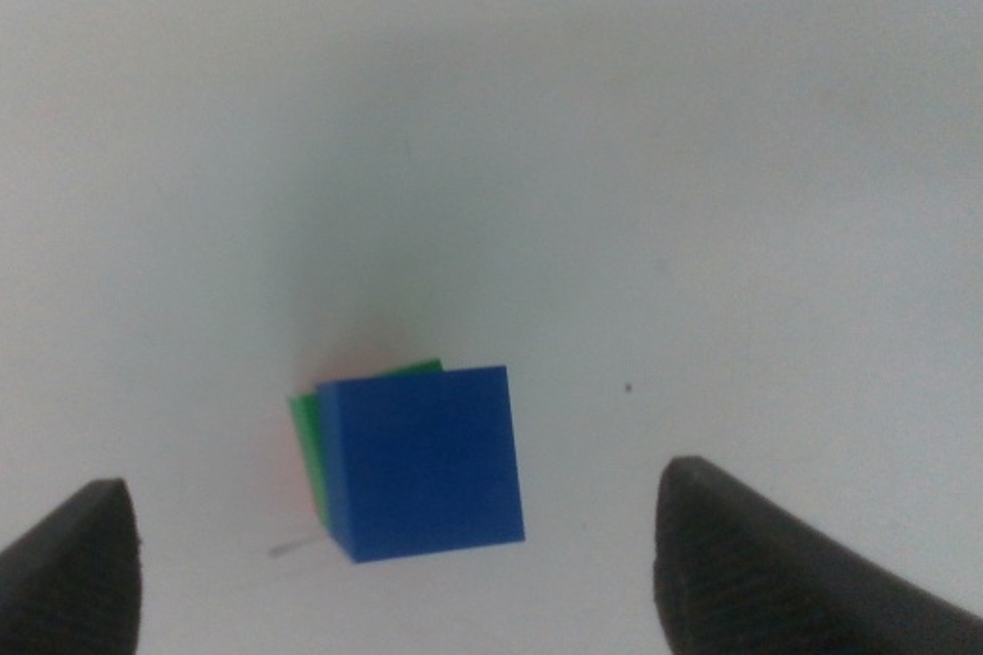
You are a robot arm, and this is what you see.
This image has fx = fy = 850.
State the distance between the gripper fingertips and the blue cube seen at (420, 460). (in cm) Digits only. 13.3
